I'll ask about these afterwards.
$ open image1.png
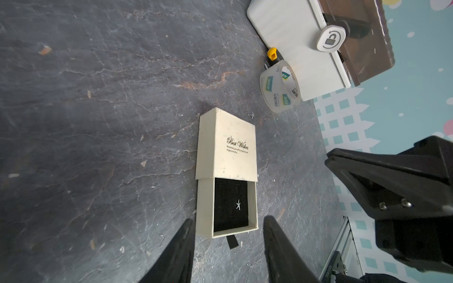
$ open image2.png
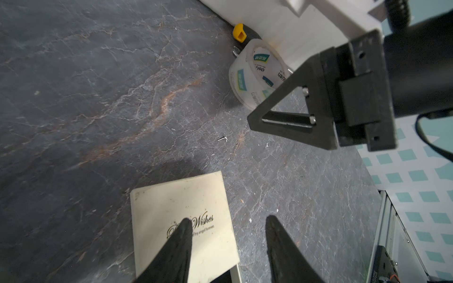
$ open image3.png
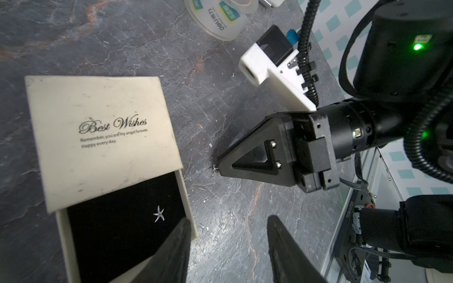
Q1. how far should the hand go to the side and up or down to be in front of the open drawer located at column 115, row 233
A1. left: 7.9cm, then down: 1.7cm

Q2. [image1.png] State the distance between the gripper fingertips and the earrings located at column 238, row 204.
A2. about 11.3cm

